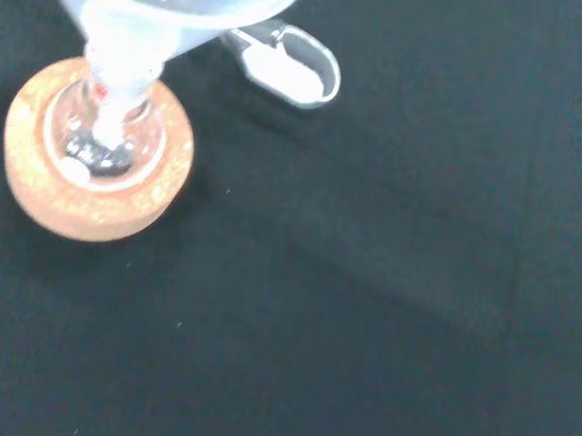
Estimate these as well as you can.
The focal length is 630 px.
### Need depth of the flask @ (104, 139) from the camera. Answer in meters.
The camera sees the flask @ (104, 139) at a depth of 0.262 m.

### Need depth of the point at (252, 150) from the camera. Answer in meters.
The camera sees the point at (252, 150) at a depth of 0.339 m.

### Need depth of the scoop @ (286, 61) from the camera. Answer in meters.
The camera sees the scoop @ (286, 61) at a depth of 0.357 m.

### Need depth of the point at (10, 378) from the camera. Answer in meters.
The camera sees the point at (10, 378) at a depth of 0.265 m.

